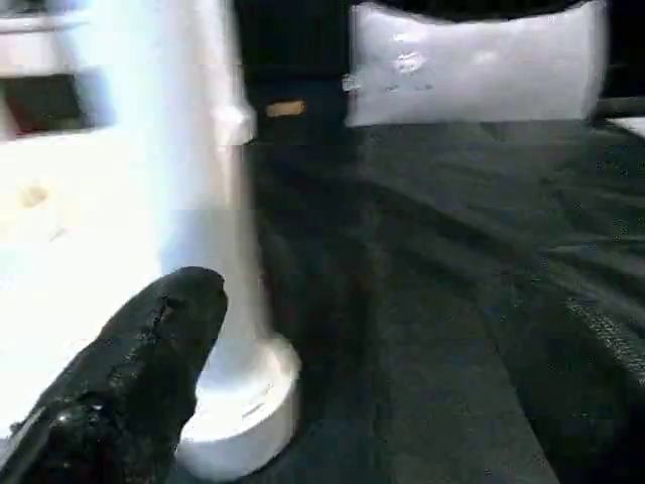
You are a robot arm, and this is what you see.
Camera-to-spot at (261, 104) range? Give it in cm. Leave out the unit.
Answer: 71.7
